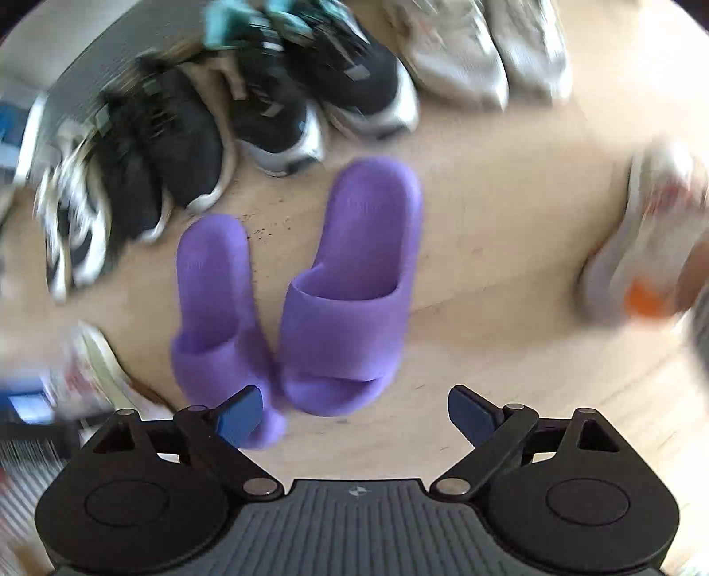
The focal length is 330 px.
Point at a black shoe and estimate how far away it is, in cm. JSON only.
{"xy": [365, 91], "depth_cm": 24.6}
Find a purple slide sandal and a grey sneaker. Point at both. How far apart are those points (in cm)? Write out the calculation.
Purple slide sandal: at (345, 310), depth ≈ 24.5 cm
Grey sneaker: at (525, 47), depth ≈ 23.6 cm
Difference across the image ≈ 34.3 cm
Depth difference = 24.5 − 23.6 = 0.9 cm
Distance = √(difference across the image² + depth difference²) = √(34.3² + 0.9²) = 34.3 cm
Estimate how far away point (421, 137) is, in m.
0.293
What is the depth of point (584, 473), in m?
0.050
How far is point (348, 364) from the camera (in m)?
0.257
